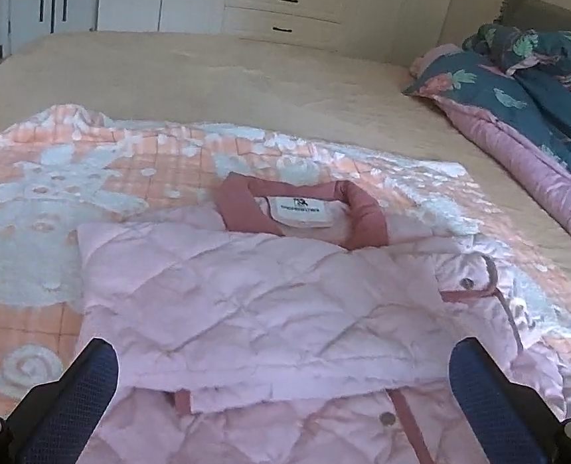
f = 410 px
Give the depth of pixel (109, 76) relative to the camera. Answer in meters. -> 0.960 meters.
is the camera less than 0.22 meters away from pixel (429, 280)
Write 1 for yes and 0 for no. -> 0
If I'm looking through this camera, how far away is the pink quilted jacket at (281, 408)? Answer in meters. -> 0.324 meters.
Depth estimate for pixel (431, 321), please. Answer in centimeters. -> 38.8 centimeters.
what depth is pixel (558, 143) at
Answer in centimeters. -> 92.5 centimeters.
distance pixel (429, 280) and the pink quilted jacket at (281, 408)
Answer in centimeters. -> 21.6 centimeters.
